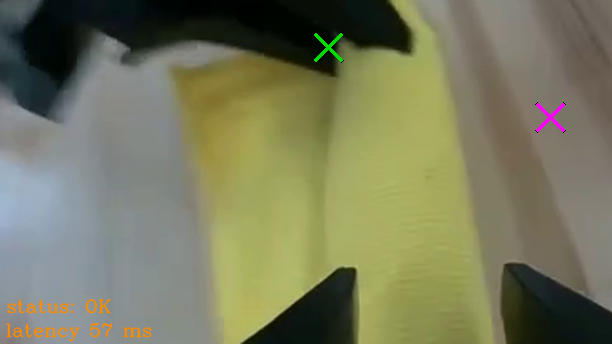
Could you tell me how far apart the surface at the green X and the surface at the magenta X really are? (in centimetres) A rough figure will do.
8 cm

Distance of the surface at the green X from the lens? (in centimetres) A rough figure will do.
18 cm

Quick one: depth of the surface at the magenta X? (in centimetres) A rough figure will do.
16 cm

